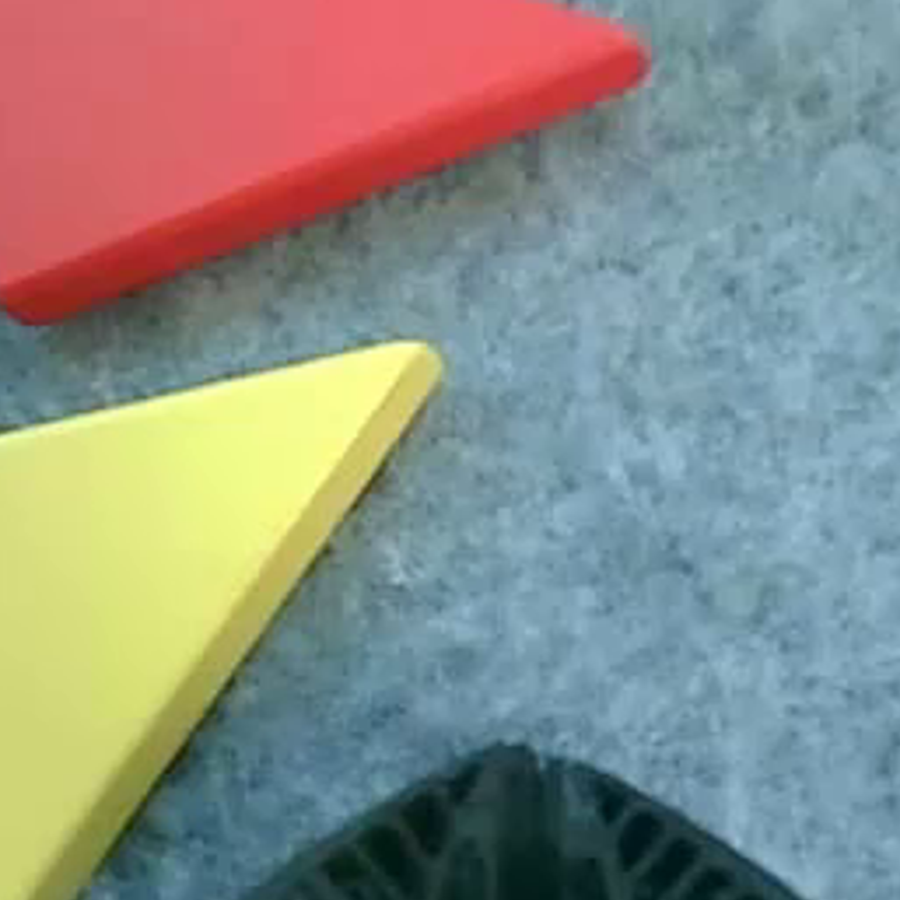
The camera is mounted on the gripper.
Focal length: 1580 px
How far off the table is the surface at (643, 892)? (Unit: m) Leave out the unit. 0.032
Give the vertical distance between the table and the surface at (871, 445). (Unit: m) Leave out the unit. 0.000
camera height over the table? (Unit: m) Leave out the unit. 0.142
